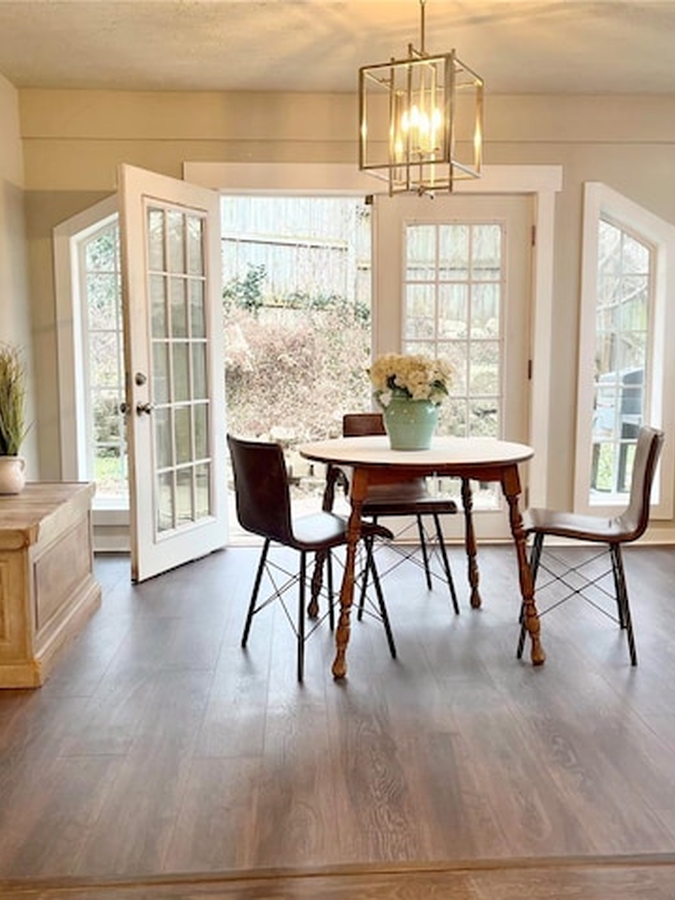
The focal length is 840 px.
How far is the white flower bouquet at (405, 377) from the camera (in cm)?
311.7
